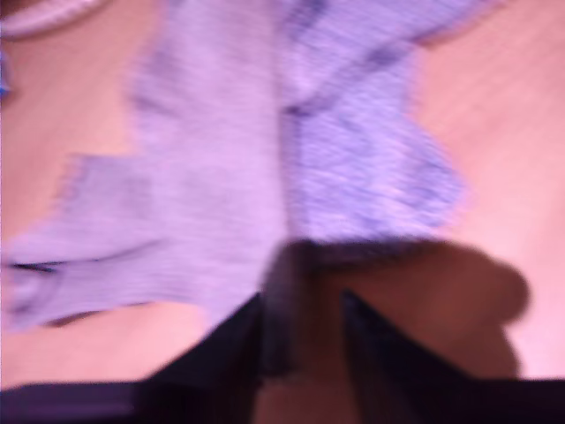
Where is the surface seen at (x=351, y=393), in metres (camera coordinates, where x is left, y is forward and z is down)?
(-0.024, 0.154, 0.068)

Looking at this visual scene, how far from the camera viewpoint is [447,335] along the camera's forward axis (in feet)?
0.490

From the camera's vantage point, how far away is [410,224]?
0.150 m

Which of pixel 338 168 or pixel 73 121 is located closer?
pixel 338 168

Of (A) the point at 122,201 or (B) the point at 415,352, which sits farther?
(A) the point at 122,201

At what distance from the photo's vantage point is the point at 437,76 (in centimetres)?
18.8

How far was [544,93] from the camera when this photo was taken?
0.167 metres

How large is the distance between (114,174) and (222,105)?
7.6 centimetres

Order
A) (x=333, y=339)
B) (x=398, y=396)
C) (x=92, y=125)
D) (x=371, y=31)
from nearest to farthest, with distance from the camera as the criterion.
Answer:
(x=398, y=396), (x=333, y=339), (x=371, y=31), (x=92, y=125)

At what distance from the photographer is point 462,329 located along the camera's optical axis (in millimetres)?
148

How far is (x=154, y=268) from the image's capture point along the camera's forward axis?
0.180m

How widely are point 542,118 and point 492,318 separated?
8.4cm

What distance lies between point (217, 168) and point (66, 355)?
127 mm

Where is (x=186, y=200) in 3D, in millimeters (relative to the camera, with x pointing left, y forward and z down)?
(46, 180, -7)

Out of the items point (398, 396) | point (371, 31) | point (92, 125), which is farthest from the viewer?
point (92, 125)

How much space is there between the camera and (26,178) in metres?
0.270

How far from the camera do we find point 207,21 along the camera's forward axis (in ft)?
0.643

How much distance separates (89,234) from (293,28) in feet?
0.474

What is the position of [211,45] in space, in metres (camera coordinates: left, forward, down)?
(0.038, 0.195, -0.083)

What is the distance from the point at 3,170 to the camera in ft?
0.929

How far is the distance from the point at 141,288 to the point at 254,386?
85mm

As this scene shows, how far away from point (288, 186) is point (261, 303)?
6.3cm

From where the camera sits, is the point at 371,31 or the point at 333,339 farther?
the point at 371,31
